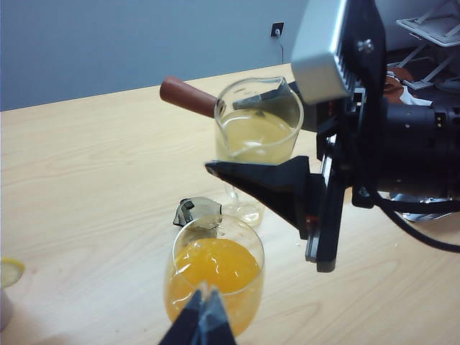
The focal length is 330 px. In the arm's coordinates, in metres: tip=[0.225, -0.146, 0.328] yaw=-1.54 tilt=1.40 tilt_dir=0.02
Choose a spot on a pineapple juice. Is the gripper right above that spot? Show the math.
Pineapple juice: pixel (254, 134)
Where the gripper would land: below the image
Error right in the image: about 0.022 m
Error up in the image: about 0.134 m
Image right, in the arm's axes = (cos(yaw), sin(yaw)) = (cos(-1.54), sin(-1.54)) = (0.031, -1.000)
Image up, in the arm's axes = (-sin(yaw), cos(yaw)) = (1.000, 0.031)
Move = error right * image right + error up * image up = 0.022 * (0.031, -1.000) + 0.134 * (1.000, 0.031) = (0.135, -0.018) m
Goal = tip + move = (0.225, -0.146) + (0.135, -0.018) = (0.360, -0.164) m
Distance to move = sqrt(0.135^2 + (-0.018)^2) = 0.136 m
Lined up (within 0.02 m)? 0.136 >= 0.02, so no
